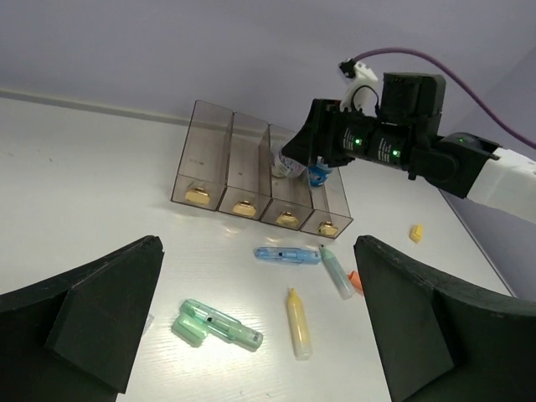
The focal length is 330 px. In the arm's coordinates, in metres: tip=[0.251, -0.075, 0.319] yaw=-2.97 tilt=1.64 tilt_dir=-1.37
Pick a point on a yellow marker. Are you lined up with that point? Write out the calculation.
Yellow marker: at (295, 306)
Going straight down, the gripper lands at: (163, 399)
Offset right in the picture ≈ 0.164 m
Offset up in the picture ≈ 0.136 m
Picture right, in the arm's axes = (cos(yaw), sin(yaw)) = (cos(-2.97), sin(-2.97)) = (-0.985, -0.171)
Picture up, in the arm's axes = (-sin(yaw), cos(yaw)) = (0.171, -0.985)
Move = offset right × picture right + offset up × picture up = 0.164 × (-0.985, -0.171) + 0.136 × (0.171, -0.985) = (-0.138, -0.162) m
Goal = tip + move = (0.251, -0.075) + (-0.138, -0.162) = (0.113, -0.237) m
Length of the move = √((-0.138)² + (-0.162)²) = 0.213 m
Lined up (within 0.02 m)? 0.213 ≥ 0.02, so no
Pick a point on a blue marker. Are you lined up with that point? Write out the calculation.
Blue marker: at (280, 255)
Going straight down, the gripper lands at: (163, 399)
Offset right in the picture ≈ 0.141 m
Offset up in the picture ≈ 0.224 m
Picture right, in the arm's axes = (cos(yaw), sin(yaw)) = (cos(-2.97), sin(-2.97)) = (-0.985, -0.171)
Picture up, in the arm's axes = (-sin(yaw), cos(yaw)) = (0.171, -0.985)
Move = offset right × picture right + offset up × picture up = 0.141 × (-0.985, -0.171) + 0.224 × (0.171, -0.985) = (-0.101, -0.245) m
Goal = tip + move = (0.251, -0.075) + (-0.101, -0.245) = (0.150, -0.320) m
Length of the move = √((-0.101)² + (-0.245)²) = 0.265 m
Lined up (within 0.02 m)? 0.265 ≥ 0.02, so no
